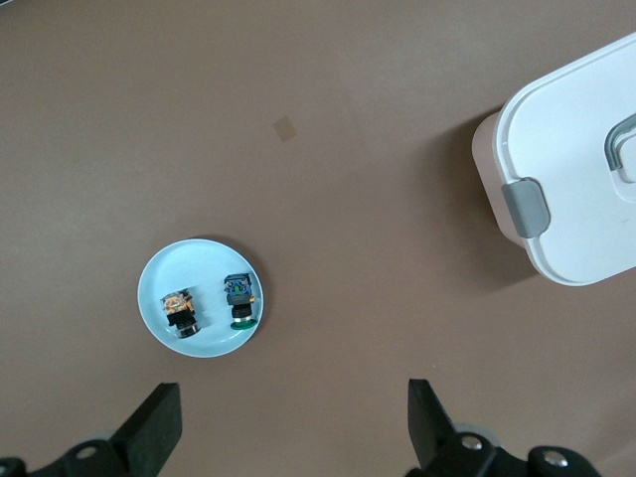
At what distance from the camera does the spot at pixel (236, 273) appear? About 57.5 cm
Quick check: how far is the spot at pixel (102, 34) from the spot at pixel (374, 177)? About 41.5 cm
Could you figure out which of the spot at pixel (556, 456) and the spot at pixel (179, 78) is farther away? The spot at pixel (179, 78)
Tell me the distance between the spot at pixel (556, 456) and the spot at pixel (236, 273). About 51.5 cm
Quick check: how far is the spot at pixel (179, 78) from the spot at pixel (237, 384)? About 46.4 cm
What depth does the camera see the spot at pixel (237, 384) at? About 61.4 cm
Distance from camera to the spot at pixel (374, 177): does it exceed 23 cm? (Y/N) Y
